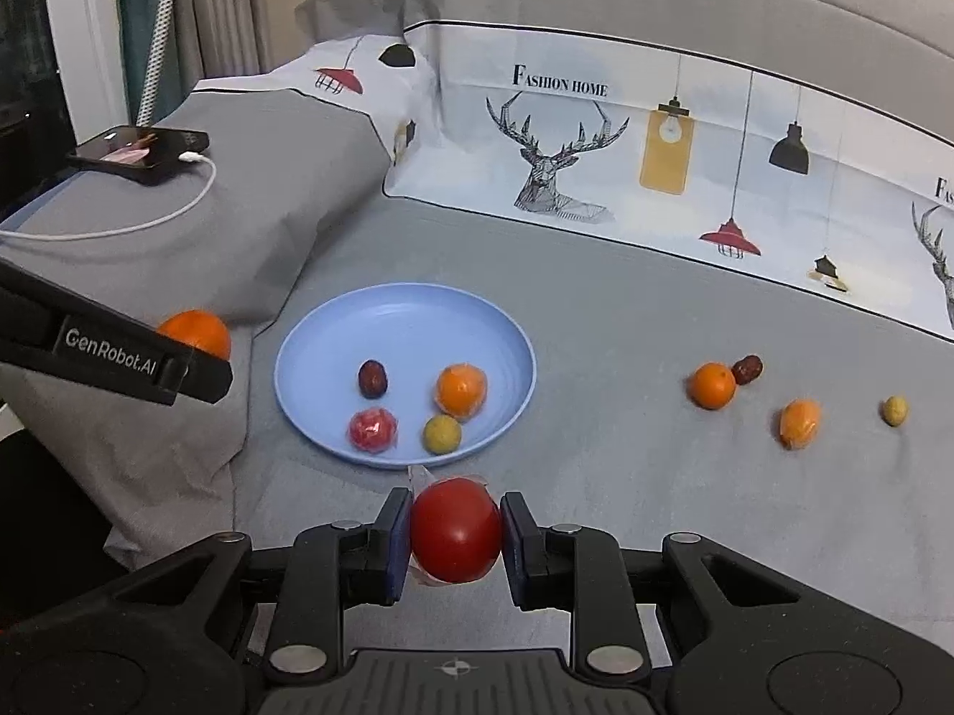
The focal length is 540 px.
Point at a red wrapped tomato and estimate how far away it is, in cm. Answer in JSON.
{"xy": [456, 530], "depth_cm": 12.3}
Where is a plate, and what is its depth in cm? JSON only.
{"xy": [406, 317], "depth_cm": 46.0}
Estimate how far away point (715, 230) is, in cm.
59.3
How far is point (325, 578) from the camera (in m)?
0.078
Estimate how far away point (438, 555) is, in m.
0.123
